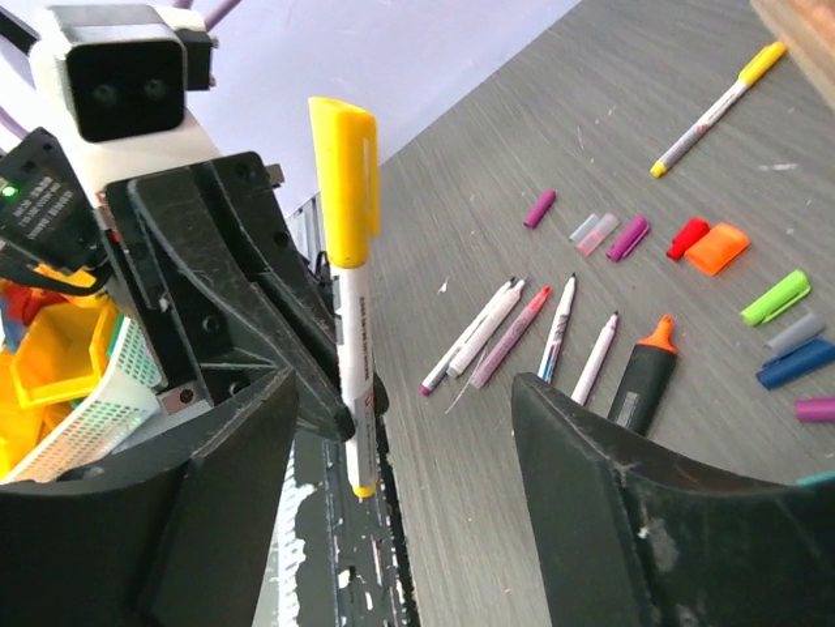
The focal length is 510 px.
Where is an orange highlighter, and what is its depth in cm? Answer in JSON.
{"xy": [639, 379], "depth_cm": 33.2}
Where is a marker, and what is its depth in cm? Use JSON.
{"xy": [355, 354], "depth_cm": 15.5}
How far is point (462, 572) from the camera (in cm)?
35.2
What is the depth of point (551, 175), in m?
0.51
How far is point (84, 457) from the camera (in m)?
0.78
